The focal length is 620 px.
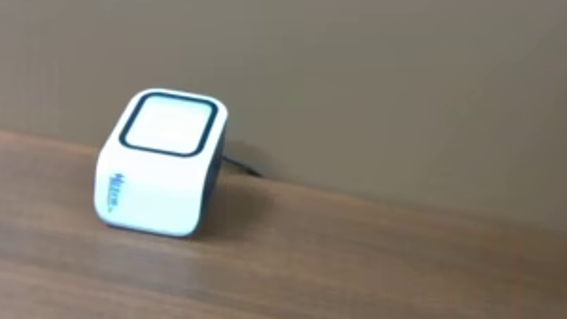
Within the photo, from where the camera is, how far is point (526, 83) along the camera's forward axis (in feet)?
1.864

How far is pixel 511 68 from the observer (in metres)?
0.566

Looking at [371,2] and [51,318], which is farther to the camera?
[371,2]

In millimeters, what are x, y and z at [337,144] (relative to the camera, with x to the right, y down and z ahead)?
(55, -14, 621)

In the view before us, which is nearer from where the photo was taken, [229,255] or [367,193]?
[229,255]

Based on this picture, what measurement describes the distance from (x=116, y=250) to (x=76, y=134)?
228mm

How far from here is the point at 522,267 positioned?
53.7 cm

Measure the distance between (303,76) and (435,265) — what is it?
0.720ft

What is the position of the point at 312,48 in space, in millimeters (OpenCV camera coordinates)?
(28, -105, 590)

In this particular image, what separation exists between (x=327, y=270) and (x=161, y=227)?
141 millimetres

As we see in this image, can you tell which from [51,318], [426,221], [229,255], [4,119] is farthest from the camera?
[4,119]

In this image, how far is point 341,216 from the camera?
23.05 inches

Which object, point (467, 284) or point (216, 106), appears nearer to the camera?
point (467, 284)

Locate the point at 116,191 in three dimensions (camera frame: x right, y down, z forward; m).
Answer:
(-0.135, 0.027, 0.501)

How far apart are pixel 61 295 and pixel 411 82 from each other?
362 mm

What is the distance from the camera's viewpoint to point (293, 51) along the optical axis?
594 millimetres

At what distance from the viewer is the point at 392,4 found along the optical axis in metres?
0.563

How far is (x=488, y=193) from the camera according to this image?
61.3cm

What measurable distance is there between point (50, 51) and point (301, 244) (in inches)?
13.00

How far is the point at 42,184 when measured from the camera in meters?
0.572

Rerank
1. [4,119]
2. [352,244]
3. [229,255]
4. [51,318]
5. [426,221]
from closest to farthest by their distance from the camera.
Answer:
[51,318]
[229,255]
[352,244]
[426,221]
[4,119]

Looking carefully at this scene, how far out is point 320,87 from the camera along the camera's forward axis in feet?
1.979

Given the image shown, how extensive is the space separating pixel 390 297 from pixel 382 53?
0.773 feet
